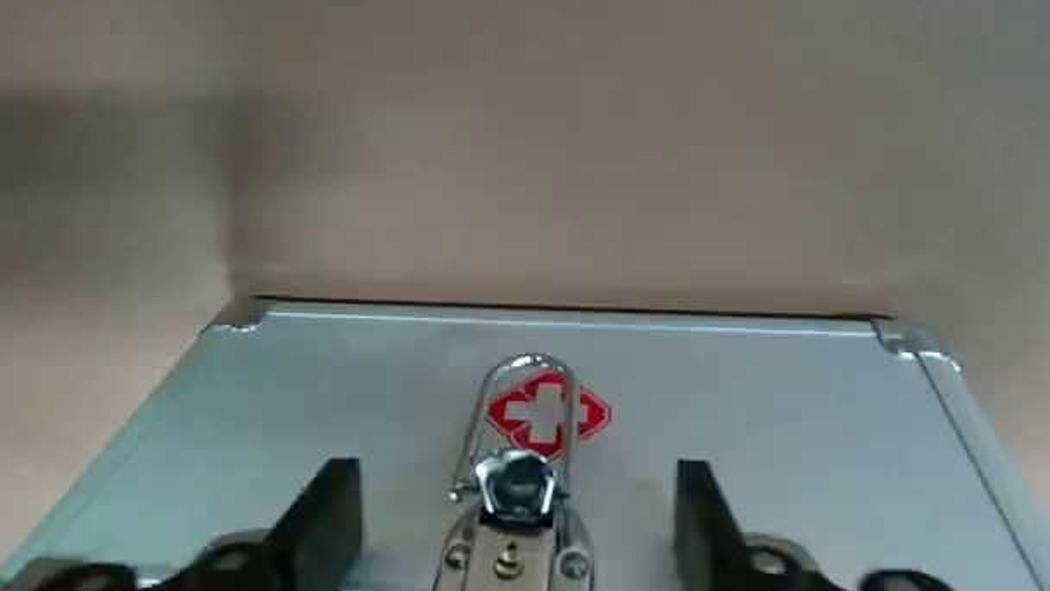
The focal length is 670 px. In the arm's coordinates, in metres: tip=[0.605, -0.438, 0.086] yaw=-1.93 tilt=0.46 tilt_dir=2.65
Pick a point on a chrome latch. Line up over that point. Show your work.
Chrome latch: pixel (515, 567)
Where the gripper would land: (520, 482)
Gap right in the image ≈ 0.002 m
Gap up in the image ≈ 0.002 m
Image right, in the arm's axes = (cos(yaw), sin(yaw)) = (cos(-1.93), sin(-1.93)) = (-0.352, -0.936)
Image up, in the arm's axes = (-sin(yaw), cos(yaw)) = (0.936, -0.352)
Move = gap right × image right + gap up × image up = 0.002 × (-0.352, -0.936) + 0.002 × (0.936, -0.352) = (0.001, -0.003) m
Goal = tip + move = (0.605, -0.438) + (0.001, -0.003) = (0.606, -0.441) m
Length of the move = √(0.001² + (-0.003)²) = 0.003 m
Lined up before moving (within 0.02 m)? 0.003 < 0.02, so yes
